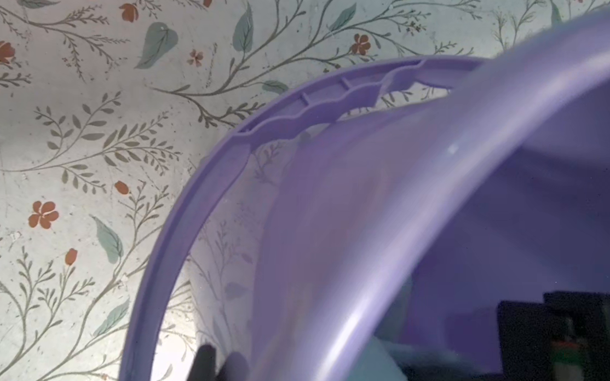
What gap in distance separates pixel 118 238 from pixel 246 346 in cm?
16.9

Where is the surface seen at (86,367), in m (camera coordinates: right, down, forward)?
(-0.135, 0.103, 0.214)

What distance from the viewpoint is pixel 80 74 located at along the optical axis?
0.199 metres

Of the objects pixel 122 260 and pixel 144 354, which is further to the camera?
pixel 122 260

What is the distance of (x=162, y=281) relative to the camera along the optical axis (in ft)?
0.388

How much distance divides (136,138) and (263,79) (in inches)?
3.71

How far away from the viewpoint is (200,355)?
89 mm

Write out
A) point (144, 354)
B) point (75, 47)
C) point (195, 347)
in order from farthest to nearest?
point (195, 347)
point (75, 47)
point (144, 354)

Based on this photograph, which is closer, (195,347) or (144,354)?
(144,354)

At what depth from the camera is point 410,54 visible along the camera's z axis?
299 mm

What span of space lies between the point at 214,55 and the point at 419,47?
6.36 inches

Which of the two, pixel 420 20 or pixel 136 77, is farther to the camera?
pixel 420 20

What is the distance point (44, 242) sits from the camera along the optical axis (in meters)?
0.198

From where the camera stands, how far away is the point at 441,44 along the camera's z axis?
1.017ft

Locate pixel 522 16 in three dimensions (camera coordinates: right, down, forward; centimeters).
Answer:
(17.6, -13.8, 34.2)

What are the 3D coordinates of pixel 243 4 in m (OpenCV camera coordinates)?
(-0.042, -0.120, 0.240)

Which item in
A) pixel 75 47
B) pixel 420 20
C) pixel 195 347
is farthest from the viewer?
pixel 420 20

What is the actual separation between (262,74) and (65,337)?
202 mm

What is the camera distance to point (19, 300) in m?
0.195

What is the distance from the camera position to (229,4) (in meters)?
0.236

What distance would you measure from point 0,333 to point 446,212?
24.9cm

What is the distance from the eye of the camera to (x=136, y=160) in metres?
0.217

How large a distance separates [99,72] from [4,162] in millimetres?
75
